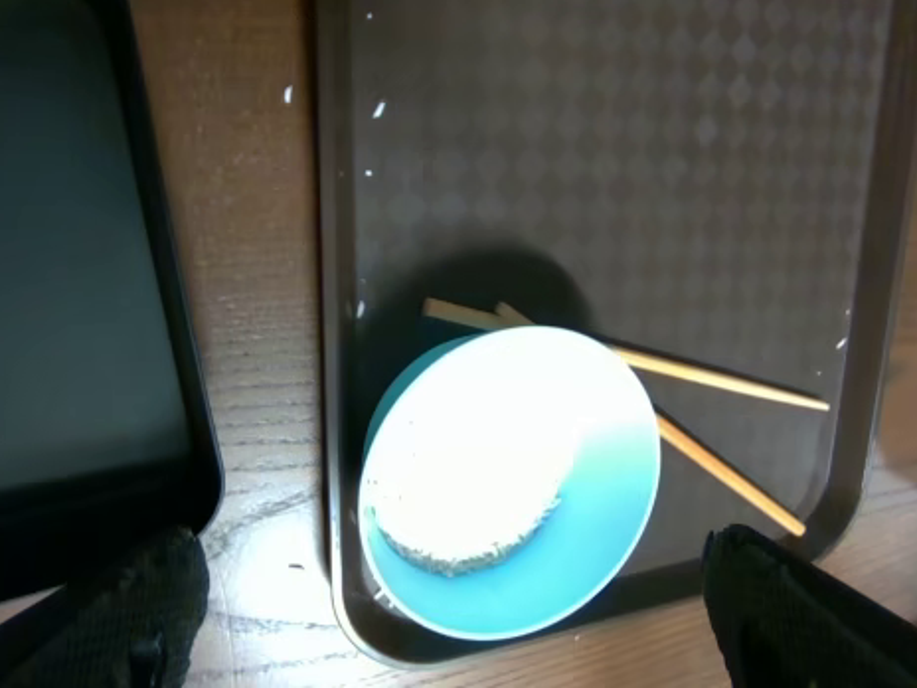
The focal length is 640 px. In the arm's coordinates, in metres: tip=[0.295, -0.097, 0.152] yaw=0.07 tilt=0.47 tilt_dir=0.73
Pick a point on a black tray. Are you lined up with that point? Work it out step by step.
Black tray: pixel (14, 433)
Where the gripper would land: (288, 352)
Gap right in the image ≈ -0.092 m
Gap up in the image ≈ -0.022 m
Image right, in the arm's axes = (cos(yaw), sin(yaw)) = (cos(0.07), sin(0.07)) = (0.998, 0.070)
Image up, in the arm's axes = (-sin(yaw), cos(yaw)) = (-0.070, 0.998)
Move = gap right · image right + gap up · image up = -0.092 · (0.998, 0.070) + (-0.022) · (-0.070, 0.998) = (-0.090, -0.028) m
Goal = tip + move = (0.295, -0.097) + (-0.090, -0.028) = (0.205, -0.125) m
Length of the move = √((-0.090)² + (-0.028)²) = 0.094 m
Lined up (within 0.02 m)? 0.094 ≥ 0.02, so no
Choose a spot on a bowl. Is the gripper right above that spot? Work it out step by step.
Bowl: pixel (532, 384)
Where the gripper would land: (288, 352)
Gap right in the image ≈ 0.098 m
Gap up in the image ≈ -0.018 m
Image right, in the arm's axes = (cos(yaw), sin(yaw)) = (cos(0.07), sin(0.07)) = (0.998, 0.070)
Image up, in the arm's axes = (-sin(yaw), cos(yaw)) = (-0.070, 0.998)
Move = gap right · image right + gap up · image up = 0.098 · (0.998, 0.070) + (-0.018) · (-0.070, 0.998) = (0.099, -0.011) m
Goal = tip + move = (0.295, -0.097) + (0.099, -0.011) = (0.394, -0.108) m
Length of the move = √(0.099² + (-0.011)²) = 0.100 m
Lined up (within 0.02 m)? 0.100 ≥ 0.02, so no
